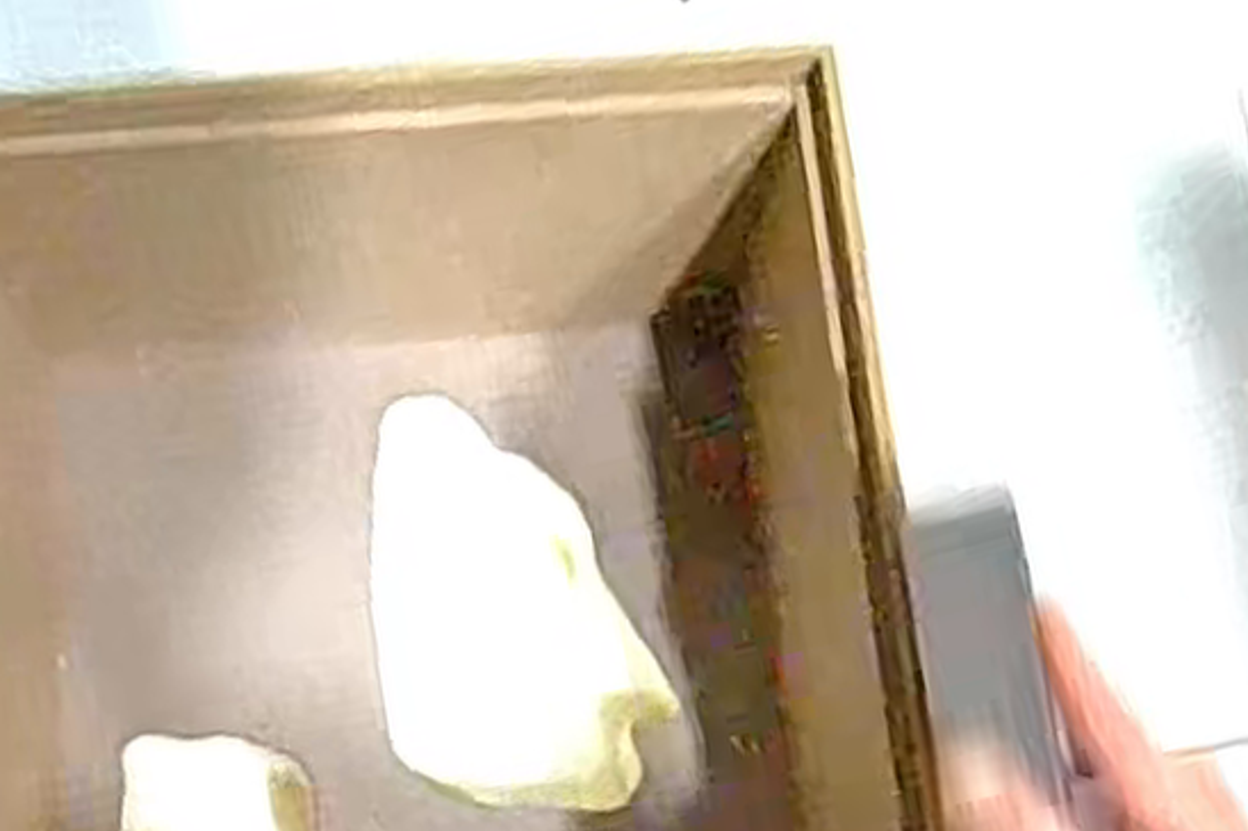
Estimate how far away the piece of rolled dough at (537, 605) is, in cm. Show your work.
Opposite edges: (451, 398), (454, 794)
Physical span ≈ 13.1 cm
Span in the image = sqrt((454 - 451)^2 + (794 - 398)^2) = 396 px
Focal length ≈ 1730 px
Distance = focal length * physical span / span in the image = 1730 * 13.1 / 396 = 57.2 cm
